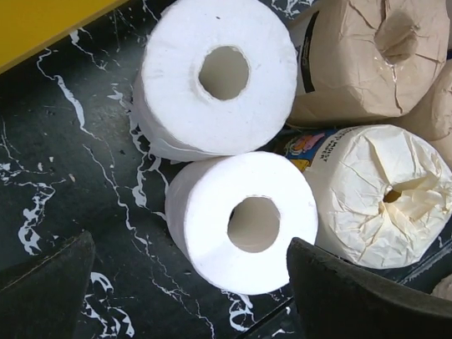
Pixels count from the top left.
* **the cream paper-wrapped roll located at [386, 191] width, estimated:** 10 cm
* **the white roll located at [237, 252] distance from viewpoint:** 23 cm
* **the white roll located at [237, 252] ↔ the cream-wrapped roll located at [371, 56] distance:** 17 cm
